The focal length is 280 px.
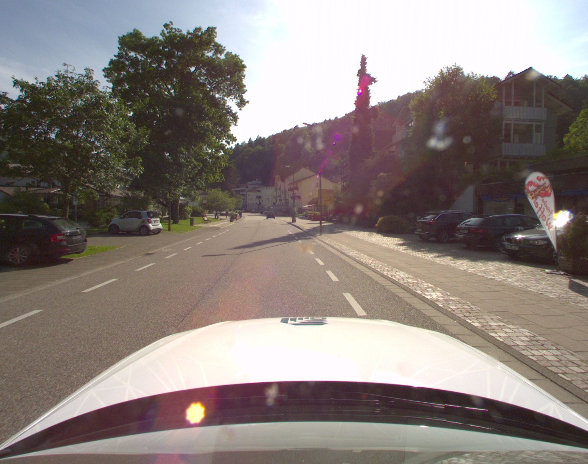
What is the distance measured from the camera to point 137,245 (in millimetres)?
13201

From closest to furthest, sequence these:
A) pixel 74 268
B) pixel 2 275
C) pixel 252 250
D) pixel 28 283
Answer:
pixel 28 283 < pixel 2 275 < pixel 74 268 < pixel 252 250

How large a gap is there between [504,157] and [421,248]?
19.9 metres

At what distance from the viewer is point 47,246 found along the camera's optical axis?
8.20 m

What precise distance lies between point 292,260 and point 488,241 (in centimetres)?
767

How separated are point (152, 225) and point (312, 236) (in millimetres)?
10140

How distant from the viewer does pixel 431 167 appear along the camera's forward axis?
2332 centimetres

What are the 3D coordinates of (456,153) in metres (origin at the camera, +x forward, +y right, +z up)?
(21.48, 12.79, 6.10)

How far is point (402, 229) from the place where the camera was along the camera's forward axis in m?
18.5

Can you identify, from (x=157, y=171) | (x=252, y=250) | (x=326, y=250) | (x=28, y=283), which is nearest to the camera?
(x=28, y=283)

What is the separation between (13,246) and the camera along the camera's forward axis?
26.5 ft

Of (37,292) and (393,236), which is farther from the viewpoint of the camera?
(393,236)

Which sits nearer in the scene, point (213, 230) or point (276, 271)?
point (276, 271)

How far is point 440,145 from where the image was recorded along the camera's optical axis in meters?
22.1

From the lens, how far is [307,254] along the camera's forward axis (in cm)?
1007

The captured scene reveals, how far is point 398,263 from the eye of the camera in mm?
8385

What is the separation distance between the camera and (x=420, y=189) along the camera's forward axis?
86.3ft

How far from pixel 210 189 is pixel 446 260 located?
180ft

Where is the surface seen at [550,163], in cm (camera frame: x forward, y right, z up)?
(1548, 1457, 385)

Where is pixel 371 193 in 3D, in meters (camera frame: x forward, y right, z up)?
(24.81, 6.92, 3.45)

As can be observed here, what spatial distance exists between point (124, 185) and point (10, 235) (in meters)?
3.87

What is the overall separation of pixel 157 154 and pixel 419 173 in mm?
20823
